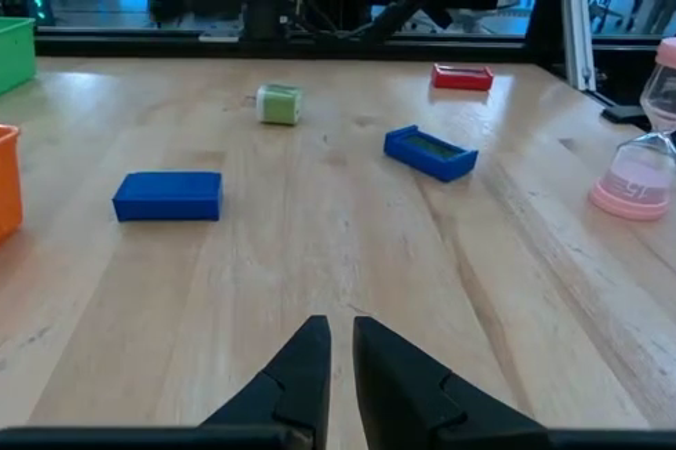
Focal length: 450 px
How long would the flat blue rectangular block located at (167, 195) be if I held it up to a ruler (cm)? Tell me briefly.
6.3 cm.
